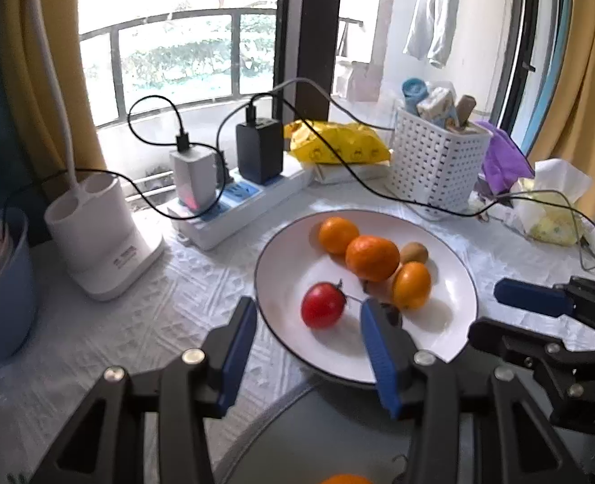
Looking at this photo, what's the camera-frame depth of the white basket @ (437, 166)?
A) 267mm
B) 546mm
A
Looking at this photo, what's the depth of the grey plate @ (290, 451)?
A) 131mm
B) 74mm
A
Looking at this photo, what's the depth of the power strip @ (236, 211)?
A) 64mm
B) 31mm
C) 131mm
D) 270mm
D
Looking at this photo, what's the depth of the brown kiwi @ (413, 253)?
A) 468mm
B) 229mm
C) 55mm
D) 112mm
B
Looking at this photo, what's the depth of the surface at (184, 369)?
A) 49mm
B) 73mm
B
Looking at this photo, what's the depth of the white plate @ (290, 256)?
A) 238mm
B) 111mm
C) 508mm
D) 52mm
A
